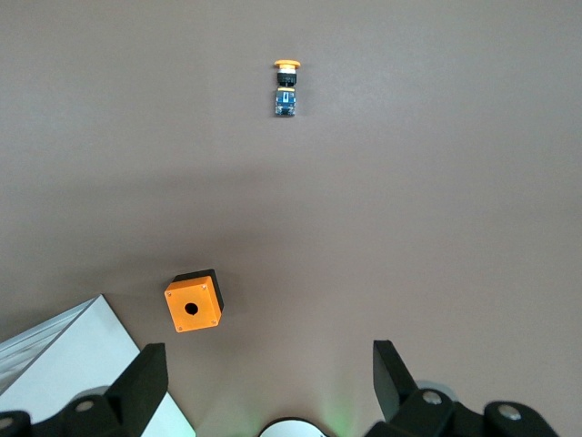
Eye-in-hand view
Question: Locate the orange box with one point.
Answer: 193,304

